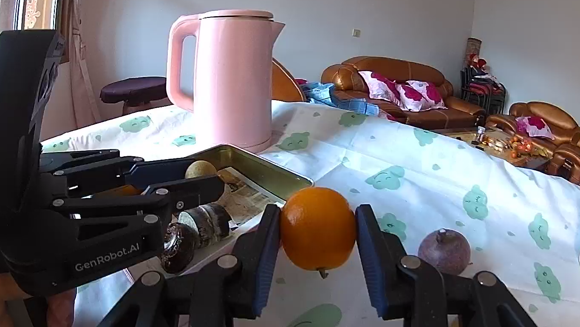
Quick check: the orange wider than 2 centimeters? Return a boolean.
true
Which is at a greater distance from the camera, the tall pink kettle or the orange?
the tall pink kettle
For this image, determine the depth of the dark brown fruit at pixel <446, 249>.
Depth: 19.6 centimeters.
